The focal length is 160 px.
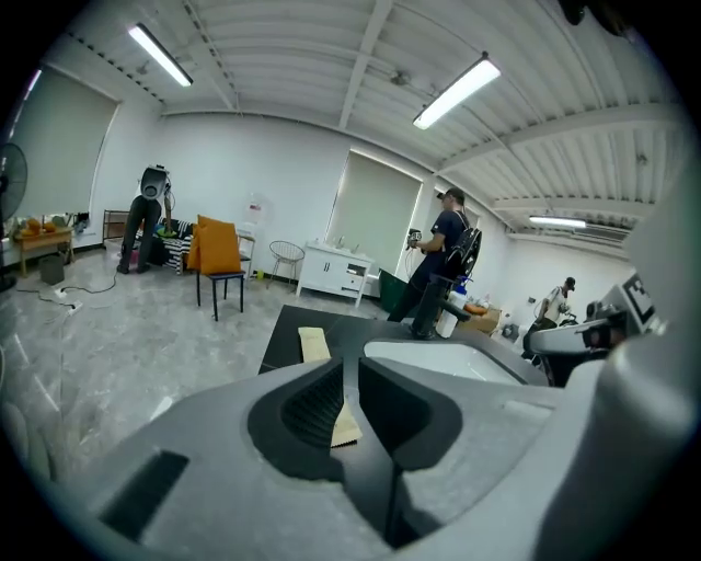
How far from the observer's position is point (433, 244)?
1197 mm

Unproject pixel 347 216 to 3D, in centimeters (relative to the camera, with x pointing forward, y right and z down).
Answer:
(281.6, -4.5, -106.2)

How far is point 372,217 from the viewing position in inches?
115.15

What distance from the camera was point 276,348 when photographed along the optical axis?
10.87 inches

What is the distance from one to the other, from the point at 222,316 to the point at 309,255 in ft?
4.341

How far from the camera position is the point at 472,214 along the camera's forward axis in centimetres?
340.7

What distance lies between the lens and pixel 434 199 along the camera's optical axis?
10.398 feet

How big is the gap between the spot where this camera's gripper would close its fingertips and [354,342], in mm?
279

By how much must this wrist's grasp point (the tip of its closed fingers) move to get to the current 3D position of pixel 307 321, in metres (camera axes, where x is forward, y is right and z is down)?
(0.289, -0.116, 0.060)

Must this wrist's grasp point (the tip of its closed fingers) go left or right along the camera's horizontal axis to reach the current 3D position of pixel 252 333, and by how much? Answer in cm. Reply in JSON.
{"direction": "left", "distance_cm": 89.5}

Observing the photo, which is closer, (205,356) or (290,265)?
(205,356)

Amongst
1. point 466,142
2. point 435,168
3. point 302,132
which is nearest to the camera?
point 466,142

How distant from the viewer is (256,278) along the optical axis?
2.544 meters

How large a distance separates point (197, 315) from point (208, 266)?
54.3cm

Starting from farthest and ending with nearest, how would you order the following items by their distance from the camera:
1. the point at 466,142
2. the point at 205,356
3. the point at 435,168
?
the point at 435,168 → the point at 466,142 → the point at 205,356

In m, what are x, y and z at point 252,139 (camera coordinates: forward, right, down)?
(2.078, -1.658, -2.325)

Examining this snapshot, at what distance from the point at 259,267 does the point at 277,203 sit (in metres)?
1.125

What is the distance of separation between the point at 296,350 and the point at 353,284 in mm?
2257

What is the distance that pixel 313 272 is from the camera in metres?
2.351

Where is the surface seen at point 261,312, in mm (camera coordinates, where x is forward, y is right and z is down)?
(1686, -989, 404)

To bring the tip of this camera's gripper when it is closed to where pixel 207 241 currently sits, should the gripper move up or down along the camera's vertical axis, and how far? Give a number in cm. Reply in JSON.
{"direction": "up", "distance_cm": 35.3}

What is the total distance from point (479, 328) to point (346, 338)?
2975 millimetres

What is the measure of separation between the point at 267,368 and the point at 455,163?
11.385ft

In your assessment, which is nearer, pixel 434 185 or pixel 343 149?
pixel 343 149

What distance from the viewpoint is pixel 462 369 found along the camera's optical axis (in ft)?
1.131

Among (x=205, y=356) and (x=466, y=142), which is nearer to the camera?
(x=205, y=356)

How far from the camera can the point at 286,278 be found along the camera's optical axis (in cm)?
275.7
